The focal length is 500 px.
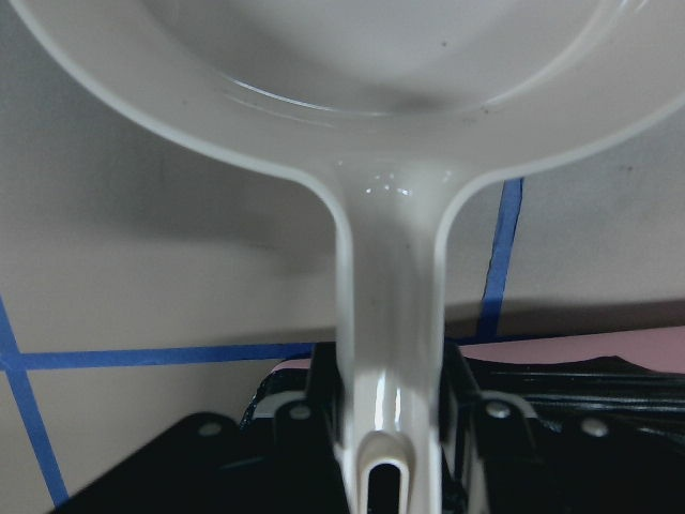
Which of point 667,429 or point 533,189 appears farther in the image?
point 533,189

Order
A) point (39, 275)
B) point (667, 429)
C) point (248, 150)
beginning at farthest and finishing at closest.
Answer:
point (39, 275)
point (667, 429)
point (248, 150)

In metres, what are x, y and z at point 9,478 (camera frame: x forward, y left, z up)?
(0.271, 0.187, -0.122)

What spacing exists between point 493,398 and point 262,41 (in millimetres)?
142

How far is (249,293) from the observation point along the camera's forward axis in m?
0.238

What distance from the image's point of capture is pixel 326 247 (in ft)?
0.759

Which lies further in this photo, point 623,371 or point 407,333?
point 623,371

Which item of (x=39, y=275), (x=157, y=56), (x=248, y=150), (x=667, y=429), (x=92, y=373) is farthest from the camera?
(x=92, y=373)

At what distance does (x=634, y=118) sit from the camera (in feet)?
0.442

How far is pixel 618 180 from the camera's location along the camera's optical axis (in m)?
0.231

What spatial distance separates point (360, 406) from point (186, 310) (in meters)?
0.122

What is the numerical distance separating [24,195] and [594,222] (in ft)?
0.835

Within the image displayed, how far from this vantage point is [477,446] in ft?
0.310

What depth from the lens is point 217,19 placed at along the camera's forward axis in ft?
0.570

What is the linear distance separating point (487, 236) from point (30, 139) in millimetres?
199

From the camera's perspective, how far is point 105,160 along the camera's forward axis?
205mm

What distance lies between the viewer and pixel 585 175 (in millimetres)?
228

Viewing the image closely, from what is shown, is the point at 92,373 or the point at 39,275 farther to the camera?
the point at 92,373

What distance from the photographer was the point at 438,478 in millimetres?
139

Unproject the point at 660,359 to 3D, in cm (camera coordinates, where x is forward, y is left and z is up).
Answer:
(24.0, -14.9, -5.0)

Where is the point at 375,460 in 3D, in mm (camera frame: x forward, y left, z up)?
(145, -7, -60)

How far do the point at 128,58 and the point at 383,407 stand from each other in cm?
12.7

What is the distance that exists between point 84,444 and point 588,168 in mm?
290
